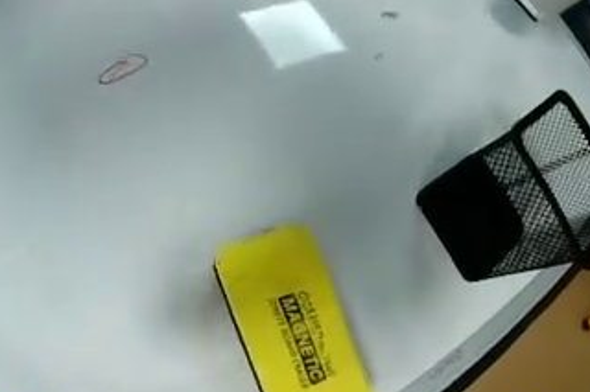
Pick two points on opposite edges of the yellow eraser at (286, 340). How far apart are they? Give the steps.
Actual size ~ 4.8 cm
Edges: (248, 355), (343, 320)
Size in the image = sqrt((343 - 248)**2 + (355 - 320)**2) = 101 px
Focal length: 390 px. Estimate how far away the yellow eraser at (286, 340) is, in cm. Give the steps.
Depth = focal length * actual size / size in the image = 390 * 4.8 / 101 = 18.5 cm
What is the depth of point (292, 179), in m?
0.224
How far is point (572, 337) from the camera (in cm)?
122.1
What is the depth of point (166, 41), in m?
0.226
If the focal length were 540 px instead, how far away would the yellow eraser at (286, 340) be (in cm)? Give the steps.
Depth = focal length * actual size / size in the image = 540 * 4.8 / 101 = 25.7 cm
